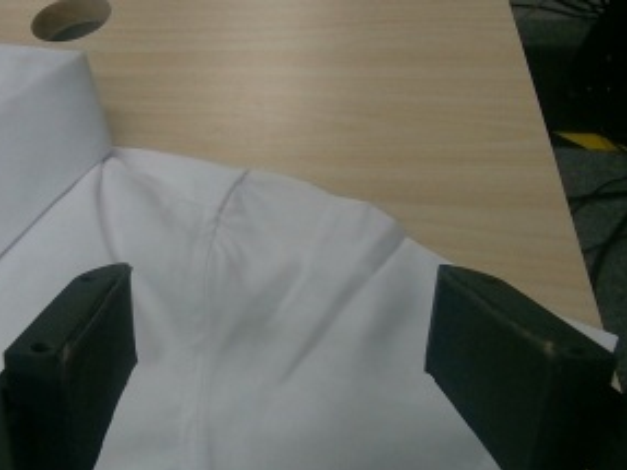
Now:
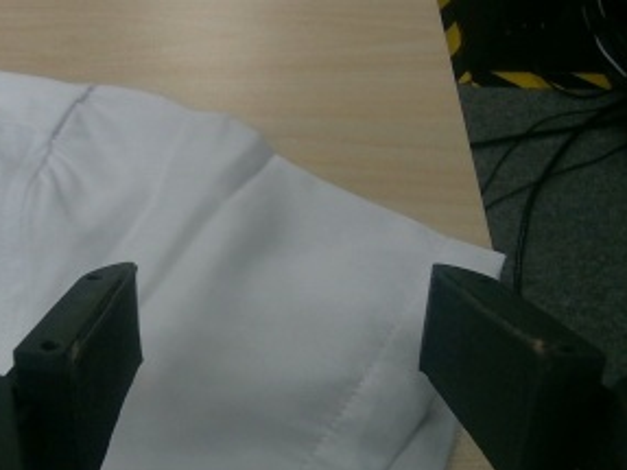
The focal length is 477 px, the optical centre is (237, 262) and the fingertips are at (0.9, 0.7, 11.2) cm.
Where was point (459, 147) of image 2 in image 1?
[568, 235]
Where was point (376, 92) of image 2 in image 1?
[490, 185]
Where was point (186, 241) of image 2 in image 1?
[337, 309]
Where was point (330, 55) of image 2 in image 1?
[448, 151]
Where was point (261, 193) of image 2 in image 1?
[398, 270]
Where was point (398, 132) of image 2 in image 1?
[511, 220]
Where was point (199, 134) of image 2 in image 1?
[342, 217]
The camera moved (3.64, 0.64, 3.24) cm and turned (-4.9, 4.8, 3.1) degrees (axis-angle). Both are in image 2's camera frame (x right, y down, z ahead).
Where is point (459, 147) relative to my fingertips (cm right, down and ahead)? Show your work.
Same point in image 1: (568, 235)
Lens distortion: small
Without the rotation = (568, 235) rotated by (4.9, -4.8, -3.1) degrees = (512, 180)
Disparity in x = 512 - 459 = 53 px
Pixels from centre = 512 - 237 = 275 px
Depth = (focal length * move right - pixels from centre * move ahead) / disparity = (477 * 3.64 - 275 * 3.24) / 53 = (1736.28 - 891) / 53 = 845.28 / 53 = 15.9 cm
Right of the camera = (x - centre x) * depth / focal length = (459 - 237) * 15.9 / 477 = 7.4 cm
Down from the camera = (y - centre y) * depth / focal length = (147 - 262) * 15.9 / 477 = -3.8 cm
Offset = (right, down, depth) - fingertips = (7.4, -3.8, 15.9) - (0.9, 0.7, 11.2) = (6.5, -4.5, 4.7) cm
Is that point where the fingertips would close? no
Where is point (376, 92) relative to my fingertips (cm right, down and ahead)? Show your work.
Same point in image 1: (490, 185)
Lens distortion: small
Without the rotation = (490, 185) rotated by (4.9, -4.8, -3.1) degrees = (440, 134)
Disparity in x = 440 - 376 = 64 px
Pixels from centre = 440 - 237 = 203 px
Depth = (focal length * move right - pixels from centre * move ahead) / disparity = (477 * 3.64 - 203 * 3.24) / 64 = (1736.28 - 657.72) / 64 = 1078.56 / 64 = 16.9 cm
Right of the camera = (x - centre x) * depth / focal length = (376 - 237) * 16.9 / 477 = 4.9 cm
Down from the camera = (y - centre y) * depth / focal length = (92 - 262) * 16.9 / 477 = -6.0 cm
Offset = (right, down, depth) - fingertips = (4.9, -6.0, 16.9) - (0.9, 0.7, 11.2) = (4.0, -6.7, 5.7) cm
Is that point where the fingertips would close? no
